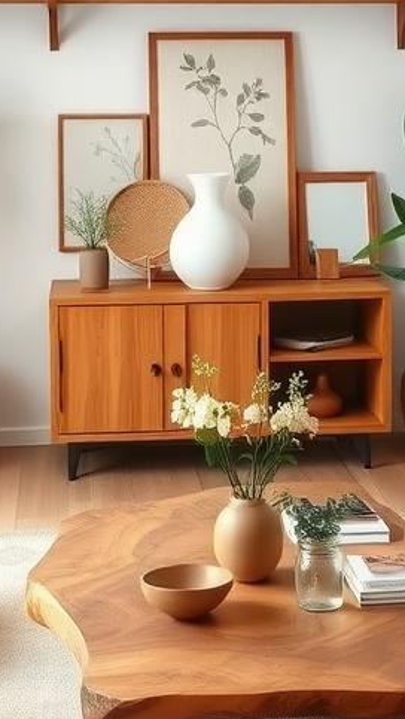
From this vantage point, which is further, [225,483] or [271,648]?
[225,483]

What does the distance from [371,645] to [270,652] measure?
0.63ft

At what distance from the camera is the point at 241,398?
4.85 meters

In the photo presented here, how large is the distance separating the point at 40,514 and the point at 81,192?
1.29 metres

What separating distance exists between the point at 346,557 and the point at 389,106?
2.67 m

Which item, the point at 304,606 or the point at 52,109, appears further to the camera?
the point at 52,109

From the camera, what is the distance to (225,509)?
9.49ft

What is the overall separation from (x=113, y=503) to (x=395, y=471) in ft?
3.41

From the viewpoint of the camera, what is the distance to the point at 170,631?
267cm

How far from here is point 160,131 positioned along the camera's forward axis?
5.14 meters

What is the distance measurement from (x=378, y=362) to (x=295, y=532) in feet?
7.33

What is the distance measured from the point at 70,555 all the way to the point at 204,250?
191cm

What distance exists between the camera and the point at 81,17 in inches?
200

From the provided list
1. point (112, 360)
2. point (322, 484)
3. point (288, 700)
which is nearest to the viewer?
point (288, 700)

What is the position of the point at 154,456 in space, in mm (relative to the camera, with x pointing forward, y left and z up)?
(5232, 180, -359)

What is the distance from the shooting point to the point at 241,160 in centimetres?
518

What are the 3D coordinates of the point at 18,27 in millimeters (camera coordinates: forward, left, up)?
(5073, 685, 1233)

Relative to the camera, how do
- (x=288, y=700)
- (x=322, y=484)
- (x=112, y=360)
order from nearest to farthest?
(x=288, y=700), (x=322, y=484), (x=112, y=360)

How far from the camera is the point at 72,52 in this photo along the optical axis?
16.7ft

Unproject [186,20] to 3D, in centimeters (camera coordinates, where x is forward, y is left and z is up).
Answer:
(510, 6, 127)

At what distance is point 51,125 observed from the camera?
16.9 ft

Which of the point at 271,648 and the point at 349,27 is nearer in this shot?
the point at 271,648

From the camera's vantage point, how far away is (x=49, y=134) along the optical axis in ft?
16.9
